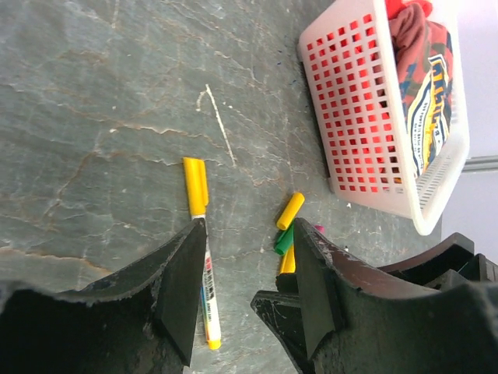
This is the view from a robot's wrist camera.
[request] My fingers vs the white basket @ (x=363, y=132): how far apart, left to right?
A) right by 0.11 m
B) left by 0.11 m
[reply] A
[request] From the jaws, how far left or right is the yellow cap @ (x=296, y=202)?
A) left by 0.05 m
B) right by 0.05 m
[reply] B
[request] Is the pen @ (x=196, y=178) left or right of the gripper, and by how much?
A) left by 0.04 m
B) right by 0.04 m
[reply] A
[request] How far in front of the tool tip does the white basket sit along the approach axis, ignoring sideways offset?
A) 0.26 m
B) 0.15 m
C) 0.45 m
[reply] B
[request] In the direction the gripper is pointing, how far off is the pen @ (x=196, y=178)?
A) 0.02 m
B) 0.06 m
C) 0.03 m
D) 0.11 m
[reply] B
